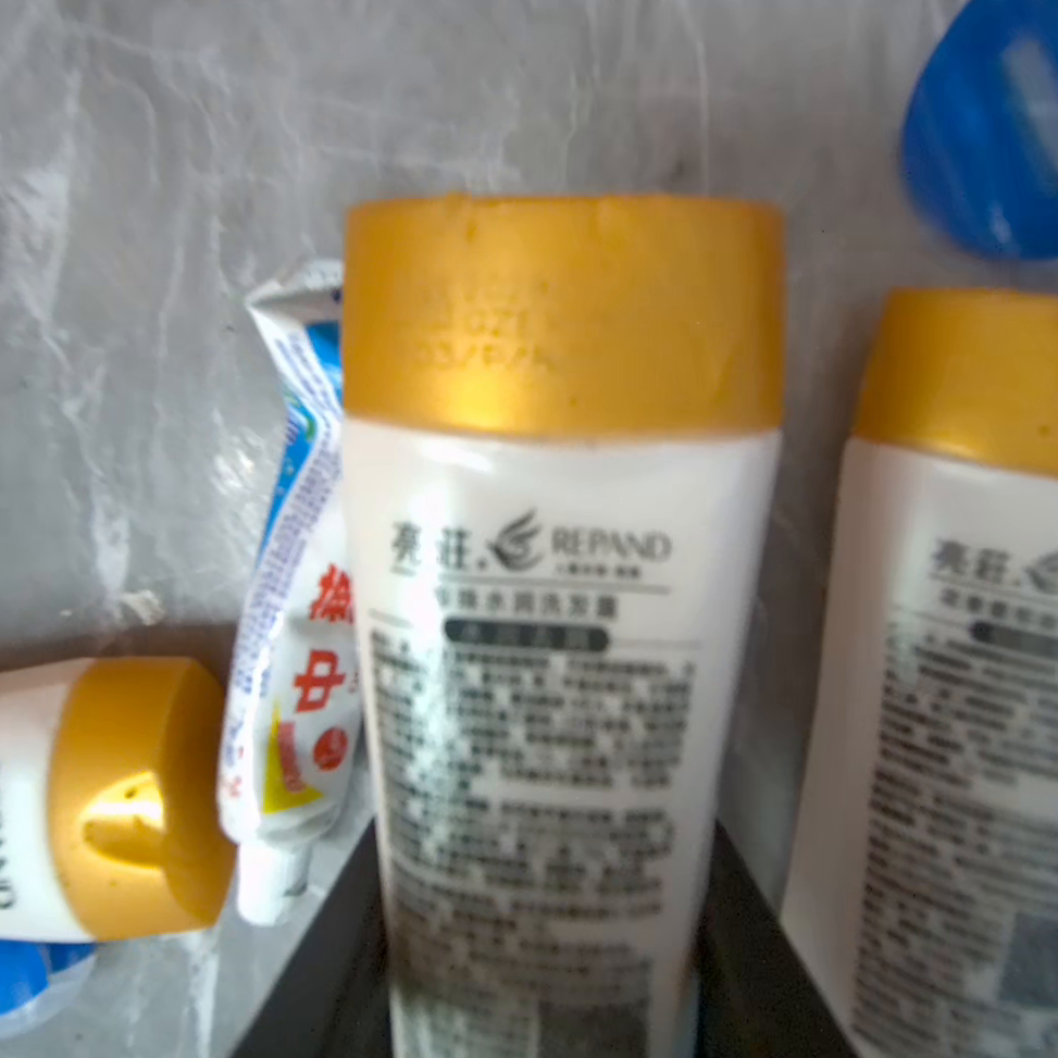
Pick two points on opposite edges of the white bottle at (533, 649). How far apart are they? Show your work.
Actual span ~ 3.5 cm
Endpoints: (361, 648), (741, 651)
Apparent span = sqrt((741 - 361)**2 + (651 - 648)**2) = 380 px
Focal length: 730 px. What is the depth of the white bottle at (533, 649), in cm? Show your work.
Depth = focal length * actual span / apparent span = 730 * 3.5 / 380 = 6.7 cm
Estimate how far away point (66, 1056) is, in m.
0.151
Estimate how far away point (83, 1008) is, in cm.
14.9
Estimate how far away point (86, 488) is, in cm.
13.5
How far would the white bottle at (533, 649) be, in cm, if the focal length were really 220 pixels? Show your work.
Depth = focal length * actual span / apparent span = 220 * 3.5 / 380 = 2.0 cm
